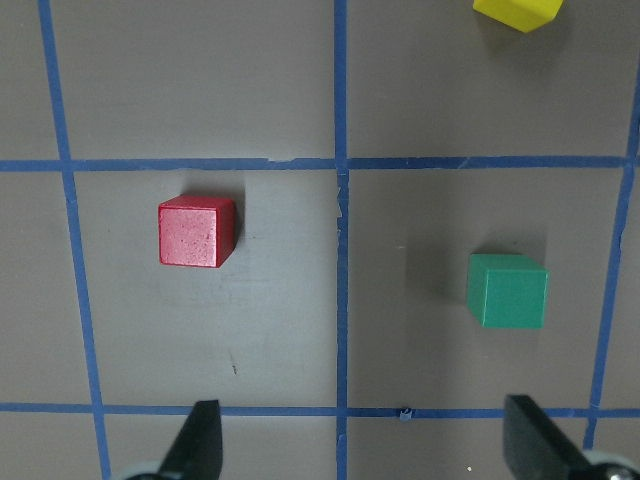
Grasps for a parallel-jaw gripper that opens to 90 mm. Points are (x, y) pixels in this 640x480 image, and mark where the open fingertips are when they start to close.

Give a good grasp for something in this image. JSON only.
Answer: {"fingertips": [[157, 227], [241, 230]]}

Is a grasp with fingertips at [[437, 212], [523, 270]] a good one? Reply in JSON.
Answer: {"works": false, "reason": "finger_hits_object"}

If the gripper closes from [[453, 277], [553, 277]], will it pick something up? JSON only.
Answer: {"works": true}

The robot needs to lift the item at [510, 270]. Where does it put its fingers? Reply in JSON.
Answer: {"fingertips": [[495, 332], [501, 239]]}

